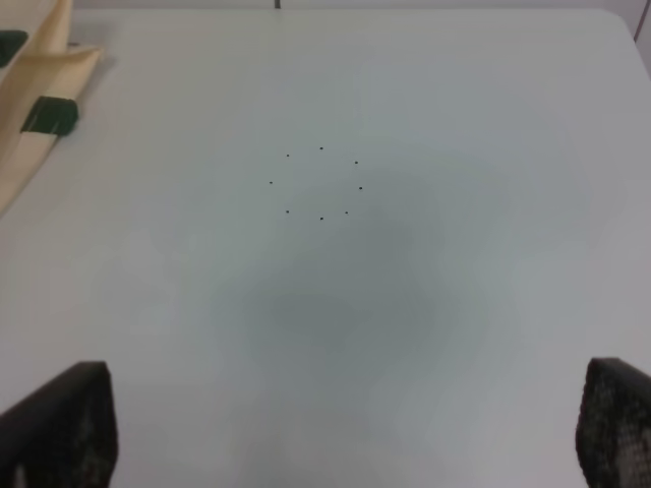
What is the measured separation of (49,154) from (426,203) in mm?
335

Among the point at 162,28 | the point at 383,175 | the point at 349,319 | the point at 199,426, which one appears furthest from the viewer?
the point at 162,28

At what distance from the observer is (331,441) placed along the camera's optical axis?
376mm

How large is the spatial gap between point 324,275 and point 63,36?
15.26 inches

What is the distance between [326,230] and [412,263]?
7.4 cm

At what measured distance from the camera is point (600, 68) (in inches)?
24.97

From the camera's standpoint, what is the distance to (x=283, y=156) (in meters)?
0.549

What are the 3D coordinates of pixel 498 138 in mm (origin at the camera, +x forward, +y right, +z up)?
(562, 154, 96)

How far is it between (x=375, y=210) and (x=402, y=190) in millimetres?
33

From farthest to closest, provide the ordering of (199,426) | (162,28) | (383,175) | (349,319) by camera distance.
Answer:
1. (162,28)
2. (383,175)
3. (349,319)
4. (199,426)

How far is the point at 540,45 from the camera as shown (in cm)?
66.4

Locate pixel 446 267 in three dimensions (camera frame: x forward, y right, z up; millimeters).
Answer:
(464, 88, -17)

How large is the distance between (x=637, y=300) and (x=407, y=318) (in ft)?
0.538

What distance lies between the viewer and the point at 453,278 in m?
0.457

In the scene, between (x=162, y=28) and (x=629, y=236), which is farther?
(x=162, y=28)

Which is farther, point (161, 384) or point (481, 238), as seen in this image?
point (481, 238)

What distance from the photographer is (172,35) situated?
68.4 cm

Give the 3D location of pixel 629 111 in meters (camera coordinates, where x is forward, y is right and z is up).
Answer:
(0.587, 0.282, 0.125)

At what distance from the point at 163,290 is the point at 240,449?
13.7cm

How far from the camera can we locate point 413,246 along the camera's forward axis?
0.478m

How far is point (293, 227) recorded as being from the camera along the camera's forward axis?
0.493 metres

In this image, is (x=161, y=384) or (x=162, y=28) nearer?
(x=161, y=384)

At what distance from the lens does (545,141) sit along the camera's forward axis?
558 mm
